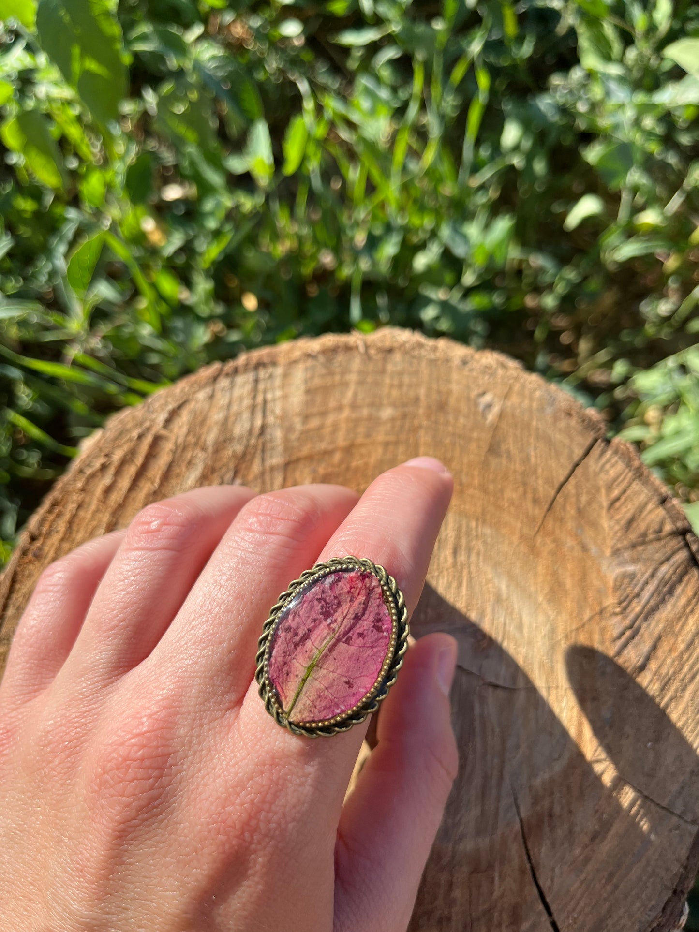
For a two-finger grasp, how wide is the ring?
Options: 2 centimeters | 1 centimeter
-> 2 centimeters
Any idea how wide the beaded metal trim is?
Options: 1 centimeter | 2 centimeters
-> 2 centimeters
